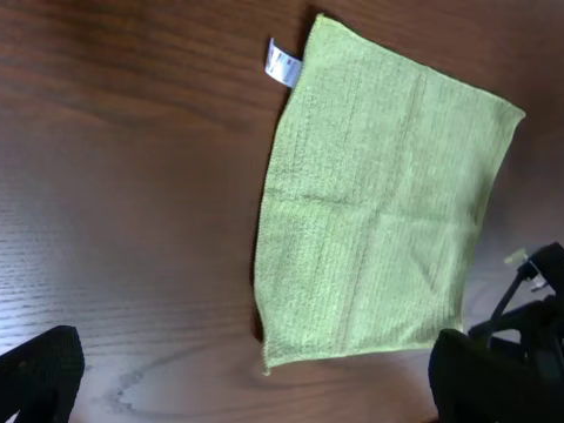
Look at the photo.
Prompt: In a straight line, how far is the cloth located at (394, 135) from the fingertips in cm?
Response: The gap is 33.6 centimeters.

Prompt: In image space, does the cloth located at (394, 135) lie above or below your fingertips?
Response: In the photo, the cloth located at (394, 135) is above the fingertips.

